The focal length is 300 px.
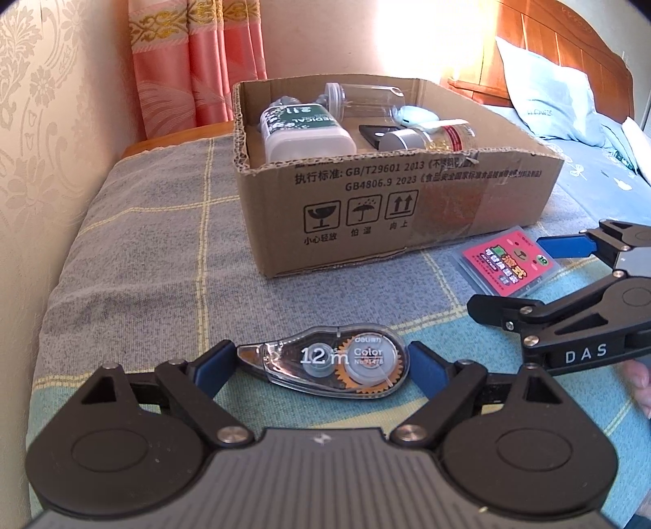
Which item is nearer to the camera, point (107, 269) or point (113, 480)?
point (113, 480)

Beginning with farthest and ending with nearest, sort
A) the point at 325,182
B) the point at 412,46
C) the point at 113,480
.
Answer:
the point at 412,46 > the point at 325,182 > the point at 113,480

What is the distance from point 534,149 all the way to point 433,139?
101 mm

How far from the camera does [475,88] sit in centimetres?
85.5

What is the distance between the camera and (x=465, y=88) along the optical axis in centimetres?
85.2

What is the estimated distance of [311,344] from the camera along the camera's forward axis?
0.458ft

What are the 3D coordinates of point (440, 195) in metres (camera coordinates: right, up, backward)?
(0.073, 0.048, -0.173)

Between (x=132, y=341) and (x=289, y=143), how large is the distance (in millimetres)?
165

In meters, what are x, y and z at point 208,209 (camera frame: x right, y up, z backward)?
(-0.095, 0.054, -0.239)

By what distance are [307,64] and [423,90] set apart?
72.8cm

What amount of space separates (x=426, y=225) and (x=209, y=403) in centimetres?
16.8

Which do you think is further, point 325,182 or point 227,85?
point 227,85

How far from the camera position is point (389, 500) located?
1.61 inches

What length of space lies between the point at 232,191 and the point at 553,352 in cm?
26.2

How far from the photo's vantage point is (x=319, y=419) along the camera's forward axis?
0.133 meters

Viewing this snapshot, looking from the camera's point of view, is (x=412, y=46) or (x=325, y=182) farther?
(x=412, y=46)

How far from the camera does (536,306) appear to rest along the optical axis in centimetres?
12.2

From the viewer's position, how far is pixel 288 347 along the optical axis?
13.9 centimetres

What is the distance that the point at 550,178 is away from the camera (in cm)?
18.7

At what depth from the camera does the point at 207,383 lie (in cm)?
10.8

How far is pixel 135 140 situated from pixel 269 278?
0.417 metres

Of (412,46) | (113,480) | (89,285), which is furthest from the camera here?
(412,46)

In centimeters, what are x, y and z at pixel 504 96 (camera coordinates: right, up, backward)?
(71.1, 68.9, -87.0)
